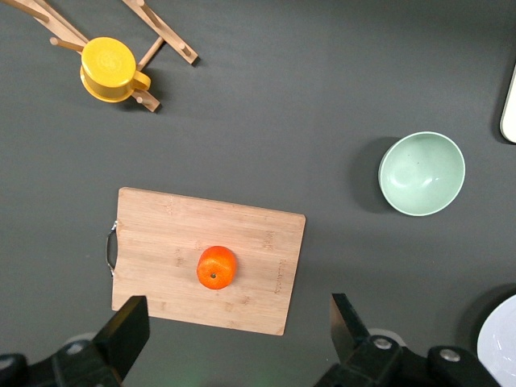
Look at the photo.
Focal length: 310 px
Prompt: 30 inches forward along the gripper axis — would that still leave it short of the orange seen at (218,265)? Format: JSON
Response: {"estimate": false}

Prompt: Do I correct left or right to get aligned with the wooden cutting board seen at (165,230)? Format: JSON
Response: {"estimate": "left"}

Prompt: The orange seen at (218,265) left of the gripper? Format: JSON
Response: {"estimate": true}

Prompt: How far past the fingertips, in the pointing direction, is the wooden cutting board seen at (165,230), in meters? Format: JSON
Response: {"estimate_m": 0.395}

